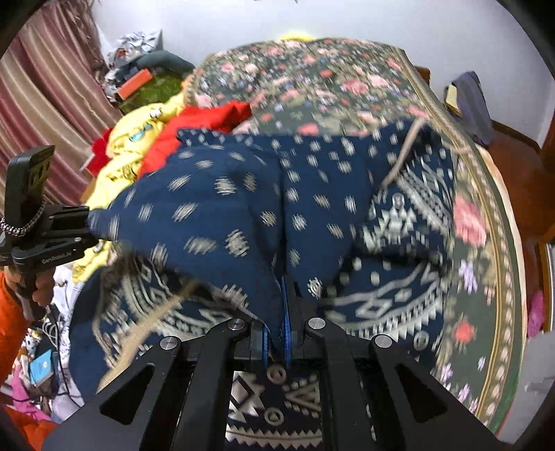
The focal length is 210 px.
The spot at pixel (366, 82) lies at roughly thirty-eight centimetres from the camera.
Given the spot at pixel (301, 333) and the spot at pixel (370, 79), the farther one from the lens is the spot at pixel (370, 79).
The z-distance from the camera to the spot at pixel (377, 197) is eighteen centimetres.
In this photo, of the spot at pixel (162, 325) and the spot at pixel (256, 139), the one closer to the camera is the spot at pixel (162, 325).
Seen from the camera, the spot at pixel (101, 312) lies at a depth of sixteen centimetres.
